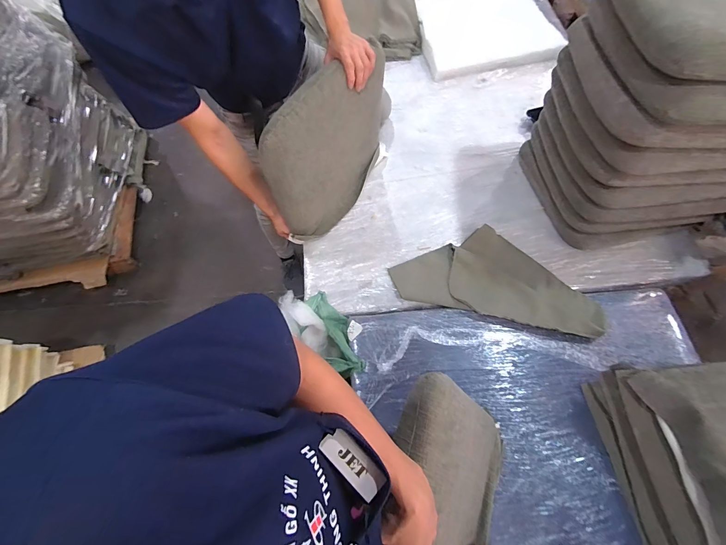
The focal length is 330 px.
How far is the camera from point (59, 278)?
1463 mm

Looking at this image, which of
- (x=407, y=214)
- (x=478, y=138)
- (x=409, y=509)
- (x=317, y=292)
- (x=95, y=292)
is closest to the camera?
(x=409, y=509)

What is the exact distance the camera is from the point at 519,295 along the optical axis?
889 millimetres

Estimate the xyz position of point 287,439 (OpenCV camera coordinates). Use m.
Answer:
(-0.049, 0.109, 0.213)

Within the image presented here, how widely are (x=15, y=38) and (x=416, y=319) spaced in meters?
1.807

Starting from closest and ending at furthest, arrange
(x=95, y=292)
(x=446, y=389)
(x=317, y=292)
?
(x=446, y=389) < (x=317, y=292) < (x=95, y=292)

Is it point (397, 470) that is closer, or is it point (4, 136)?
point (397, 470)

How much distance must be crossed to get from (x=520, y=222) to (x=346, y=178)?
56.5 cm

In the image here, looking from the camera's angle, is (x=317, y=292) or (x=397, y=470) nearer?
(x=397, y=470)

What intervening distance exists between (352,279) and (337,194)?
0.888 ft

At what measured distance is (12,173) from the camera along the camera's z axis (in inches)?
41.81

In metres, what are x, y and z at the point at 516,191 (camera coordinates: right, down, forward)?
(0.502, -0.264, 1.069)

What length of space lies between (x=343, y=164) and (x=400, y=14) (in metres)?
0.912

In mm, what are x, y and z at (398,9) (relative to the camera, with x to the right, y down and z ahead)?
(149, -1108, 1373)

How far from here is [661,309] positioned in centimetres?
88.3

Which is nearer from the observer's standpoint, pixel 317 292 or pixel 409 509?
pixel 409 509

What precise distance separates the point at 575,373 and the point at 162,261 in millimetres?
1838

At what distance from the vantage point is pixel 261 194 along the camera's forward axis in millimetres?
894

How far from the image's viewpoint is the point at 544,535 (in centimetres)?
71.6

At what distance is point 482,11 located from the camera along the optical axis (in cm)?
143.0

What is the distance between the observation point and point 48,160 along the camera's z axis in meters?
1.241

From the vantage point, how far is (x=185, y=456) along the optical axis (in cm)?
13.7

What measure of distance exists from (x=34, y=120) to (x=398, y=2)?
1.478 meters
